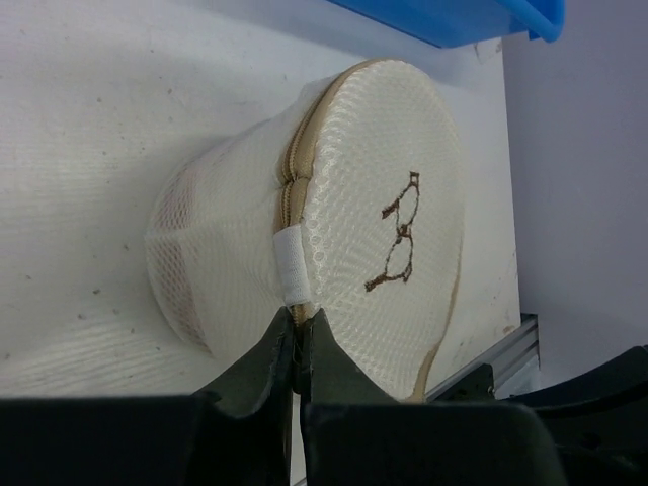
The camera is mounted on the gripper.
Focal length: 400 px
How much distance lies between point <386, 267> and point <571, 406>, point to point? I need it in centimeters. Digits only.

11.1

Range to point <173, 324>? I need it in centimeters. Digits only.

24.9

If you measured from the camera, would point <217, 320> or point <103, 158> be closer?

point <217, 320>

